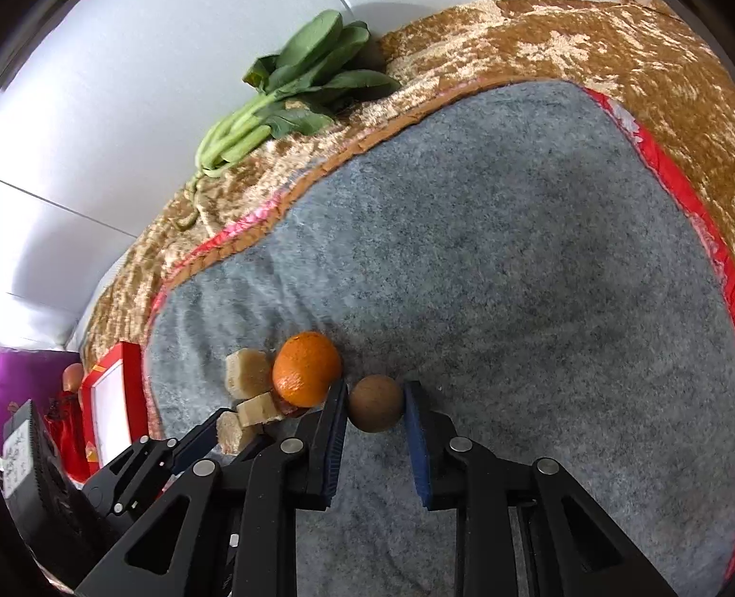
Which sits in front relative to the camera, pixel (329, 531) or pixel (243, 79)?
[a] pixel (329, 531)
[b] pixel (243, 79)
a
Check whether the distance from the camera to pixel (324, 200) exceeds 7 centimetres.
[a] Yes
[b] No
a
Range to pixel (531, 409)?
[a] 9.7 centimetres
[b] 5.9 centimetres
a
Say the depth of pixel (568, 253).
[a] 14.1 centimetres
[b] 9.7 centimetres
b
